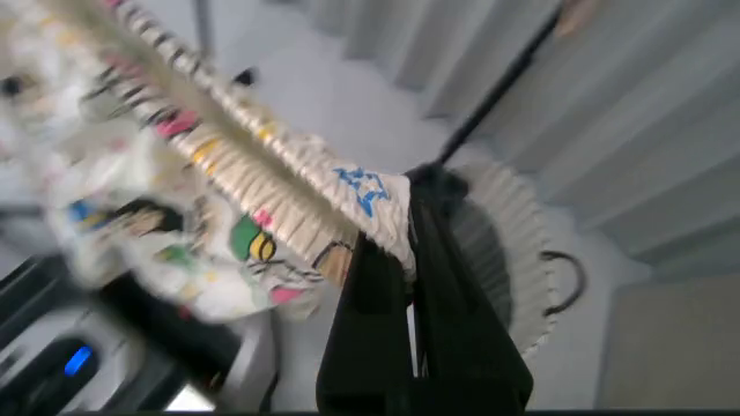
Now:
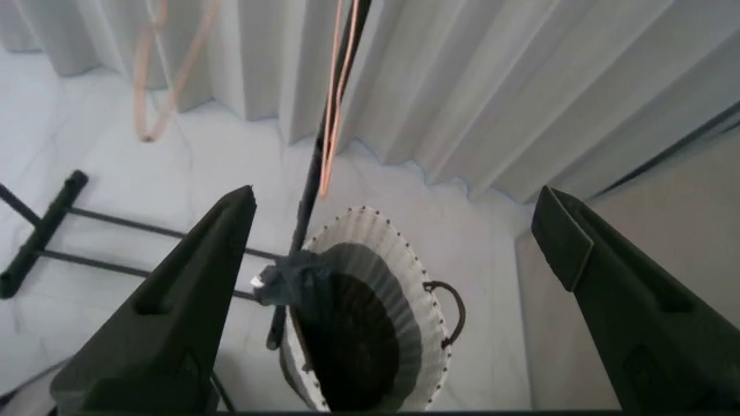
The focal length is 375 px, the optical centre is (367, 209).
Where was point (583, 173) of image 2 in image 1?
[716, 246]
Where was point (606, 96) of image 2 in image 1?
out of view
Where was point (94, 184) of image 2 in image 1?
[260, 84]
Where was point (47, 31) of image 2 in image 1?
out of view
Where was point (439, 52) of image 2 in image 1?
[617, 61]
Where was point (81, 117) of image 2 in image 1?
[267, 33]
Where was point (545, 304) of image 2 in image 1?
[631, 358]
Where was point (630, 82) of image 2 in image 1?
out of view
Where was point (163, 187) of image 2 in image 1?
[310, 109]
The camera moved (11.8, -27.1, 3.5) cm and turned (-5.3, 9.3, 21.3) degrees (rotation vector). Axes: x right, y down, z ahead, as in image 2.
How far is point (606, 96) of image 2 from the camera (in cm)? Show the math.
Same point in image 1: out of view, so can't triangulate
Depth by eye ≈ 109.8 cm
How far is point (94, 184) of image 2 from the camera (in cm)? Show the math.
Same point in image 1: (260, 84)
Lens distortion: small
With the camera's turn undone = (260, 84) rotated by (5.3, -9.3, -21.3) degrees = (137, 99)
Shift in y = 99 - 184 = -85 px
Pixels from centre = 99 - 209 = -110 px
Depth = (focal length · move down - pixels from centre · move ahead) / shift = (375 · (-27.1) - (-110) · 3.5) / (-85) = (-10162.5 - (-385)) / (-85) = -9777.5 / (-85) = 115.0 cm
